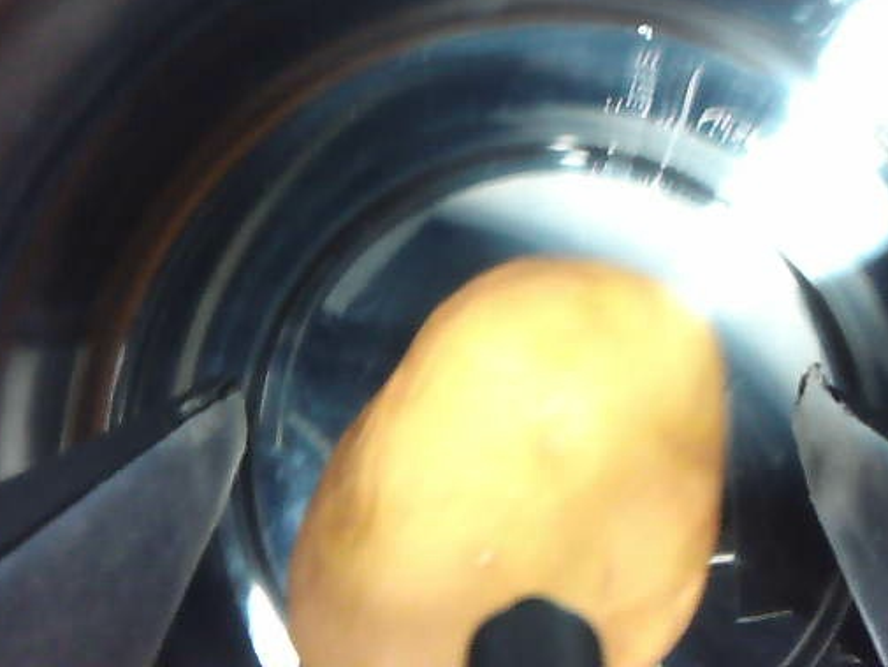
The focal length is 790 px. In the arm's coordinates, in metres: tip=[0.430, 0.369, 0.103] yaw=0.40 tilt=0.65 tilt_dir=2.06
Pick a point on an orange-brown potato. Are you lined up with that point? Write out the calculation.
Orange-brown potato: at (537, 451)
Spot straight below the gripper: (521, 395)
Error right in the image ≈ 0.003 m
Error up in the image ≈ -0.010 m
Image right, in the arm's axes = (cos(yaw), sin(yaw)) = (cos(0.40), sin(0.40)) = (0.921, 0.389)
Image up, in the arm's axes = (-sin(yaw), cos(yaw)) = (-0.389, 0.921)
Move = error right × image right + error up × image up = 0.003 × (0.921, 0.389) + (-0.010) × (-0.389, 0.921) = (0.007, -0.008) m
Target = tip + move = (0.430, 0.369) + (0.007, -0.008) = (0.437, 0.361) m
Length of the move = √(0.007² + (-0.008)²) = 0.011 m
Lined up (within 0.02 m)? 0.011 < 0.02, so yes
